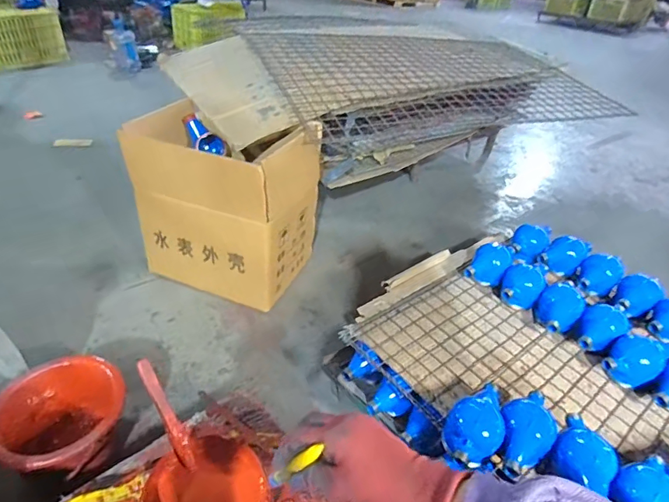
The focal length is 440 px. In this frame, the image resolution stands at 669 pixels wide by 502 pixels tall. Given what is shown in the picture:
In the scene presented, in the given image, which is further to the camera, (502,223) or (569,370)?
(502,223)

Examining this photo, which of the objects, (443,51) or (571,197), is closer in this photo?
(443,51)

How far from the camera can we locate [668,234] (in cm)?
171.4

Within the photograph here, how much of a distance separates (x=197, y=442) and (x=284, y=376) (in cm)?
50.4

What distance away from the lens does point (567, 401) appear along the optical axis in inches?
32.67

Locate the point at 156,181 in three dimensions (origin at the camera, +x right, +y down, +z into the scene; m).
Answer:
(-0.457, -0.179, 1.132)

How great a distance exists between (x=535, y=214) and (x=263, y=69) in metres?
1.21

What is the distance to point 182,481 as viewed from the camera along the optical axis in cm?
55.1

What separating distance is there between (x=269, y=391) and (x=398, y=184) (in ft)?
3.94

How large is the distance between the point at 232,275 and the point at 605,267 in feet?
3.03

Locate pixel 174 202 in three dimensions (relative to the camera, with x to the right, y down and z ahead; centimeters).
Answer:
(-41.7, -12.7, 115.1)

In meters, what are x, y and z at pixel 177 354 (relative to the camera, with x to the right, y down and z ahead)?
(-0.388, 0.255, 1.090)

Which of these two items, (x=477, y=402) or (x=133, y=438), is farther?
(x=133, y=438)

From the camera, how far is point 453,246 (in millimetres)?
1663

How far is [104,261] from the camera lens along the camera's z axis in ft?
4.78

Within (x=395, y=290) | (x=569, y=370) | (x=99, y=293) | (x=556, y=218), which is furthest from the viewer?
(x=556, y=218)

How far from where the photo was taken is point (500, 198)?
6.100 ft

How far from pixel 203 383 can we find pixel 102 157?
1.50m

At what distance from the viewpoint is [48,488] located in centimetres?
87.4

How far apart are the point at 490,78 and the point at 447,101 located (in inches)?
10.83

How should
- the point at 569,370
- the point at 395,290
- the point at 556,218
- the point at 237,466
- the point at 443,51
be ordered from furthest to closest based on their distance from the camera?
the point at 556,218, the point at 443,51, the point at 395,290, the point at 569,370, the point at 237,466

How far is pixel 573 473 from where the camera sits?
66.2cm

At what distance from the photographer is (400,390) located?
0.81 metres
